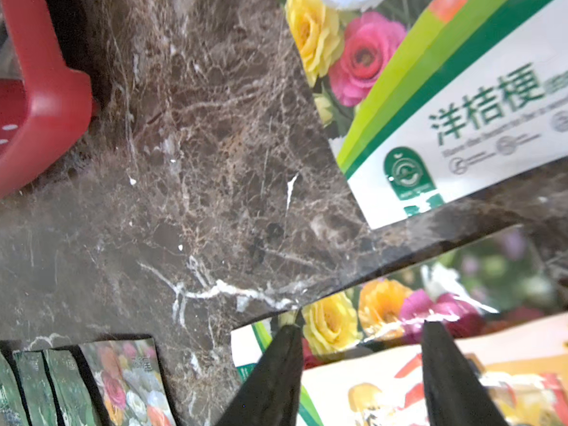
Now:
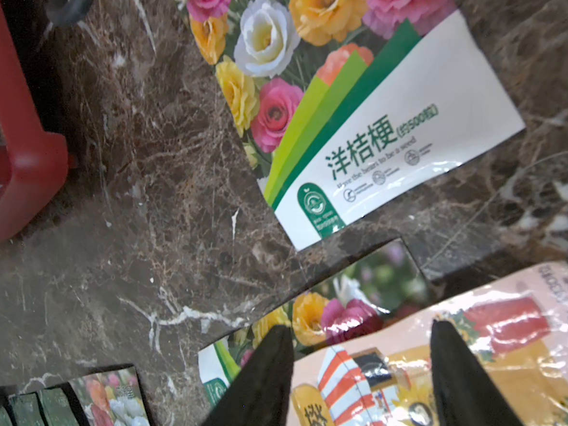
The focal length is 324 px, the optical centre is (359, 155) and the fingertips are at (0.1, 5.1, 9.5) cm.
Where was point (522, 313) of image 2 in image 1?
out of view
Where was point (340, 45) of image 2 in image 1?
out of view
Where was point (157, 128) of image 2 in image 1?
[200, 72]
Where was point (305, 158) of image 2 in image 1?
[400, 115]
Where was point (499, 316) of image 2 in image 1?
out of view
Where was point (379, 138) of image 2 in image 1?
[516, 94]
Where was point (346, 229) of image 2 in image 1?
[443, 207]
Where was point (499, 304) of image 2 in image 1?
out of view
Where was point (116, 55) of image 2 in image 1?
out of view
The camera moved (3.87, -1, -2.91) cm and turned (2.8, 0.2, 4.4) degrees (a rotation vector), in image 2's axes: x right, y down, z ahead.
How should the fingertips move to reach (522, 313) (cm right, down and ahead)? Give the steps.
In image 1: out of view, so can't triangulate
Estimated depth ≈ 11.2 cm
Right of the camera ≈ 5.6 cm
Down from the camera ≈ 5.1 cm
Offset = (right, down, depth) − fingertips = (5.6, 5.1, 11.2) − (0.1, 5.1, 9.5) = (5.5, 0.0, 1.7) cm
Between the fingers? no
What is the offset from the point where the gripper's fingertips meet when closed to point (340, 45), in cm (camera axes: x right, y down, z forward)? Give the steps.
In image 1: out of view, so can't triangulate
Estimated depth ≈ 13.6 cm
Right of the camera ≈ -0.8 cm
Down from the camera ≈ -4.3 cm
Offset = (right, down, depth) − fingertips = (-0.8, -4.3, 13.6) − (0.1, 5.1, 9.5) = (-0.9, -9.4, 4.1) cm
Between the fingers? no
